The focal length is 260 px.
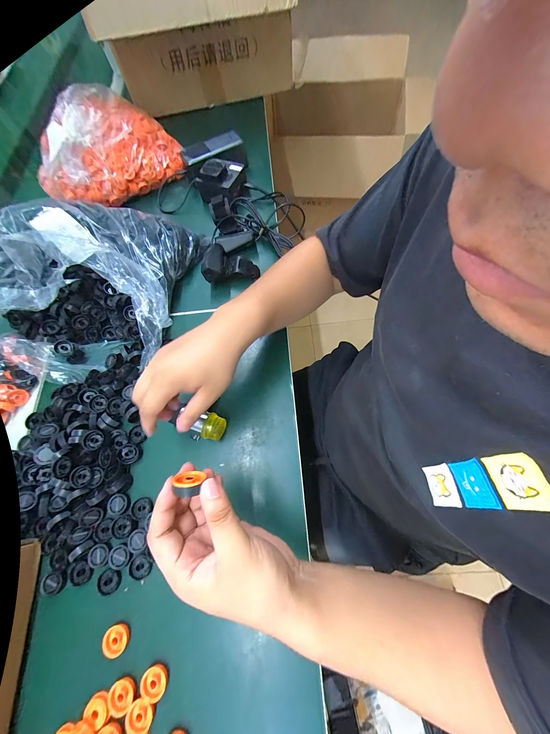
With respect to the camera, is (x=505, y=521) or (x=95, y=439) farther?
(x=95, y=439)

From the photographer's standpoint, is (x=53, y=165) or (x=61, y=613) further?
(x=53, y=165)

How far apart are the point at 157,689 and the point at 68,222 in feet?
1.942

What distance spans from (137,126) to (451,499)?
80.5cm

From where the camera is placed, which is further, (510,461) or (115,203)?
(115,203)

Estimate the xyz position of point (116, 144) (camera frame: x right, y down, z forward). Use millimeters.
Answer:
(-314, -440, 523)

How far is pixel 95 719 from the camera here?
0.865 feet

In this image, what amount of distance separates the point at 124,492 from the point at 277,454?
0.676 ft

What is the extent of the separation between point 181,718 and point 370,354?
17.59 inches

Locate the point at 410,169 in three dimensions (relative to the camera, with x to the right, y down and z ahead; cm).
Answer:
(13.0, -19.0, 25.4)

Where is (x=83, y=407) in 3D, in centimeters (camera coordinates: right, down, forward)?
(-27.3, 5.9, 37.8)

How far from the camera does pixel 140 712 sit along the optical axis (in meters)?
0.264

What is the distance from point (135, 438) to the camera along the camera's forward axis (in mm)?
374

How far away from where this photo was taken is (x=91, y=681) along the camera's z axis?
28.2cm

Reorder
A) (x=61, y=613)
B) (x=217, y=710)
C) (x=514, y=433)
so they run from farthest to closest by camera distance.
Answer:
(x=61, y=613)
(x=217, y=710)
(x=514, y=433)

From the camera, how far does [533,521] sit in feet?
0.559

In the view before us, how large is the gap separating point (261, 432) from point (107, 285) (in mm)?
337

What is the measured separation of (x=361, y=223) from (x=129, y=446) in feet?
1.362

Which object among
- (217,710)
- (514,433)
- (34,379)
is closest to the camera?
(514,433)

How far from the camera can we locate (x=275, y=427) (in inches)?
14.56

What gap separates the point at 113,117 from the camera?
54.9cm

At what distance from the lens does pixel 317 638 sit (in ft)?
0.647

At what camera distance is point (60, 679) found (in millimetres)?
284
